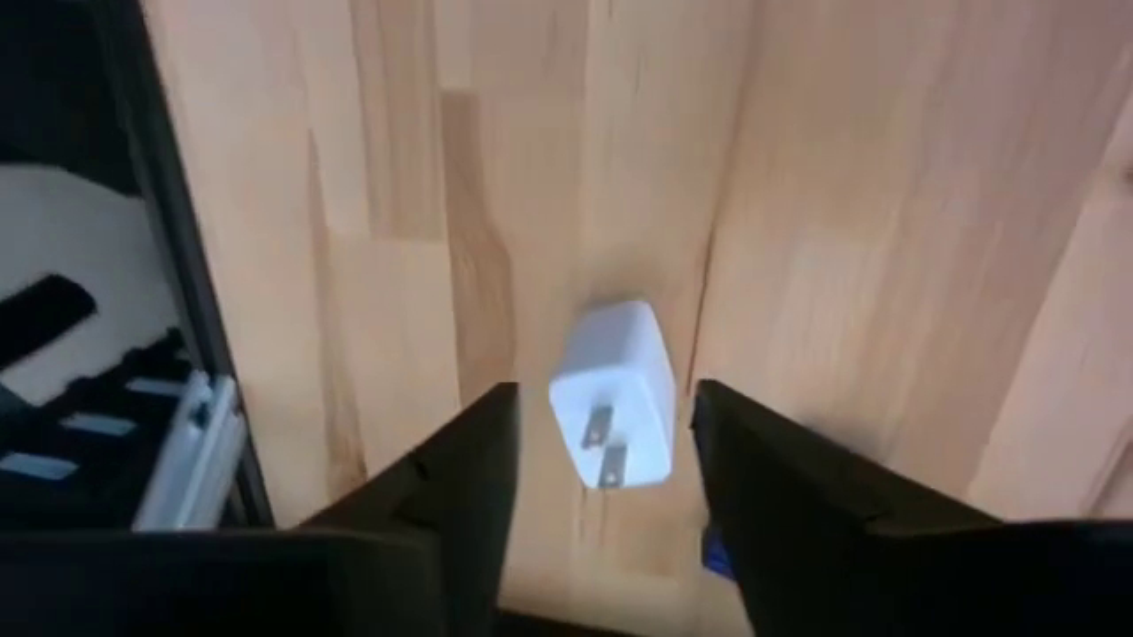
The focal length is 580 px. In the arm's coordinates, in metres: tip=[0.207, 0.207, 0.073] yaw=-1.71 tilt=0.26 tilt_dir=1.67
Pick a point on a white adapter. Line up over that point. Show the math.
White adapter: pixel (616, 420)
Going straight down, the gripper lands at: (664, 267)
Gap right in the picture ≈ -0.006 m
Gap up in the picture ≈ -0.031 m
Picture right, in the arm's axes = (cos(yaw), sin(yaw)) = (cos(-1.71), sin(-1.71)) = (-0.139, -0.990)
Picture up, in the arm's axes = (-sin(yaw), cos(yaw)) = (0.990, -0.139)
Move = gap right × picture right + gap up × picture up = -0.006 × (-0.139, -0.990) + (-0.031) × (0.990, -0.139) = (-0.030, 0.010) m
New position = tip + move = (0.207, 0.207) + (-0.030, 0.010) = (0.177, 0.217) m
Length of the move = √((-0.030)² + 0.010²) = 0.032 m
Lined up before moving (within 0.02 m)? 0.032 ≥ 0.02, so no
